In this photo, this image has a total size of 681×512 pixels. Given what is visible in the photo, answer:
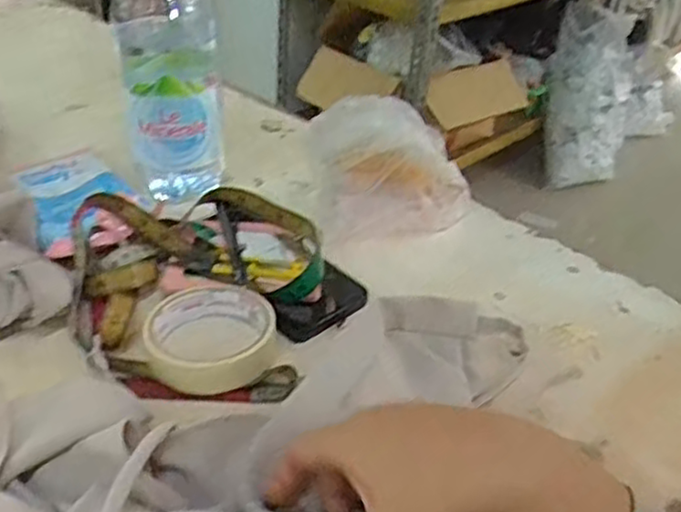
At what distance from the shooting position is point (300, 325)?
1.696 feet

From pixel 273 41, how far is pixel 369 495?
180.6cm

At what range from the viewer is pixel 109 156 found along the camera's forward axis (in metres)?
0.70

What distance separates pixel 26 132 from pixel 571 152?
1.82 metres

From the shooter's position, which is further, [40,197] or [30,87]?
[30,87]

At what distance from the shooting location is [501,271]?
23.14 inches

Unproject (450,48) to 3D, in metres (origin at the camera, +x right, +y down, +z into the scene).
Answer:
(0.287, -0.540, 1.865)

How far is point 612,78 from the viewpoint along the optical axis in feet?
7.61

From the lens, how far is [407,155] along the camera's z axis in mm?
578

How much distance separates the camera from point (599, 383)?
1.620ft

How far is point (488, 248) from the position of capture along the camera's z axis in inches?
24.00

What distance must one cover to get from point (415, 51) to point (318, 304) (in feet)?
4.22

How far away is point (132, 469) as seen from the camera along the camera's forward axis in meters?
0.36

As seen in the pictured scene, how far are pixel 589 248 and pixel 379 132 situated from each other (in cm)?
222.7

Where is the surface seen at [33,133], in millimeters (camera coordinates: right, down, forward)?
(-347, -138, 807)

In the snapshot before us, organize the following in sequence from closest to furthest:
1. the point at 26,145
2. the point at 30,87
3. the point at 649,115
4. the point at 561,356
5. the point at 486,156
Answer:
1. the point at 561,356
2. the point at 26,145
3. the point at 30,87
4. the point at 486,156
5. the point at 649,115

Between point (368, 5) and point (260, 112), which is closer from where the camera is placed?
point (260, 112)

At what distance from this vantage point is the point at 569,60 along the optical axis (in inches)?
91.68

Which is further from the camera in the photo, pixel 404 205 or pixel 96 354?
pixel 404 205

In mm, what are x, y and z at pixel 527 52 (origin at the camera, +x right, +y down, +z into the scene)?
(621, -676, 2374)

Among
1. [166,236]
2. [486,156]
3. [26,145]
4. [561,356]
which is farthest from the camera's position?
[486,156]

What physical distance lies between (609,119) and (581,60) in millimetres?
224

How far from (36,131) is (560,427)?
2.142ft
